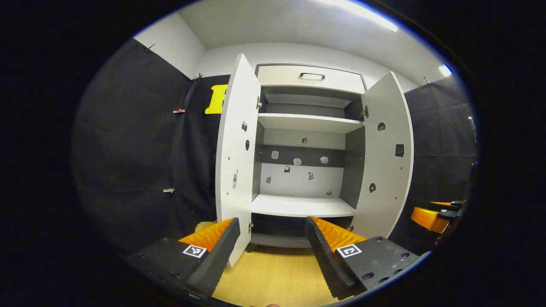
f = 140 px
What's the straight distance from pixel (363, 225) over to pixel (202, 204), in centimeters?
97
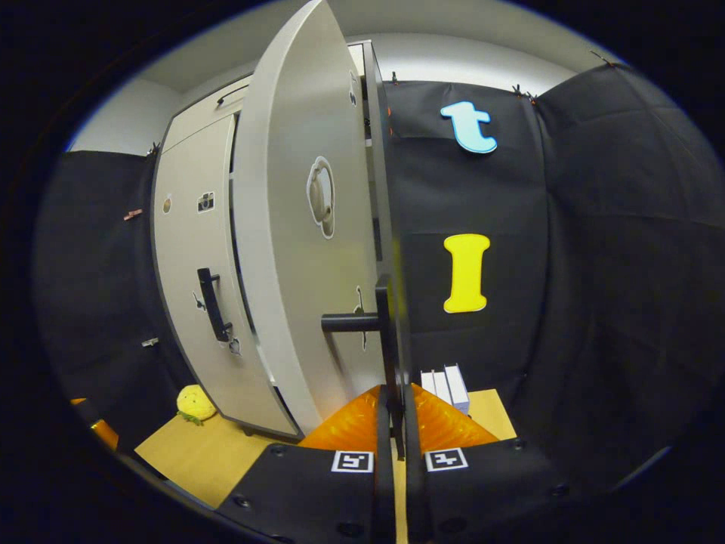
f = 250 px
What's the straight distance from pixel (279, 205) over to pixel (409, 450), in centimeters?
11
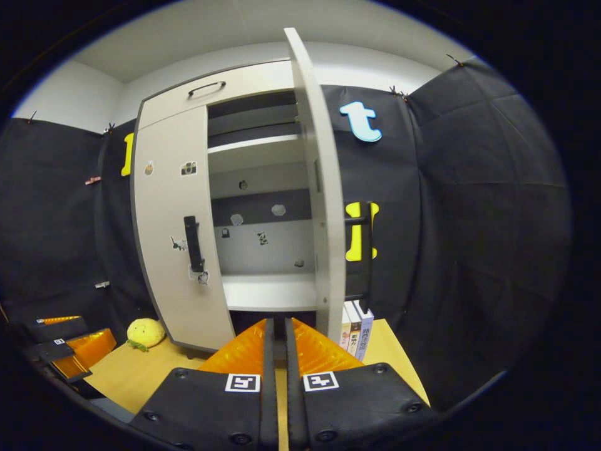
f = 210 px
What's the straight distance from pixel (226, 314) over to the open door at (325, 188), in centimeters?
48
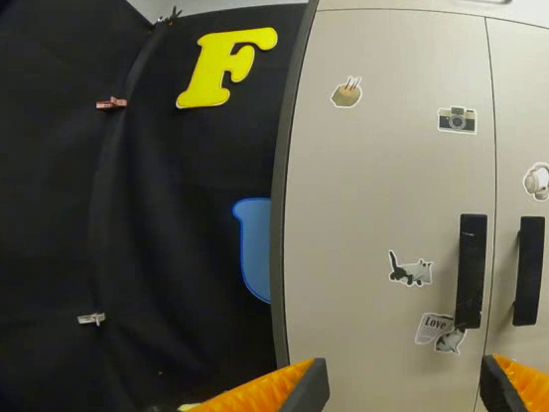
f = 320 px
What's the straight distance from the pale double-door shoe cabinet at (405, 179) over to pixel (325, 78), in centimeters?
19
